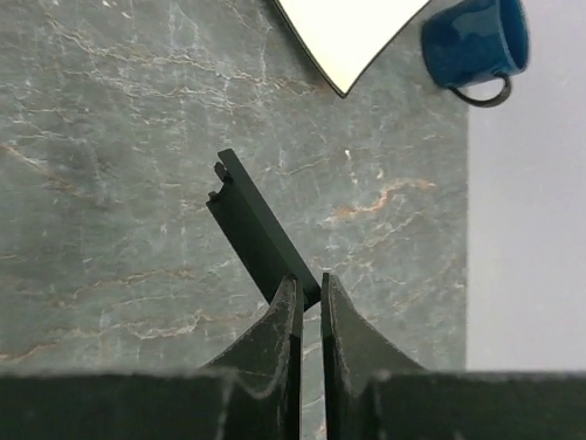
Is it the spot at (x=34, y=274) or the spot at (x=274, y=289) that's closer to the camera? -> the spot at (x=274, y=289)
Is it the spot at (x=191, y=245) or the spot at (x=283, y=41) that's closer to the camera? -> the spot at (x=191, y=245)
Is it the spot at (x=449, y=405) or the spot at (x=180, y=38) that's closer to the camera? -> the spot at (x=449, y=405)
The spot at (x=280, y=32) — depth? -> 330 millimetres
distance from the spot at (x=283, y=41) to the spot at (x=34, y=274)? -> 225 millimetres
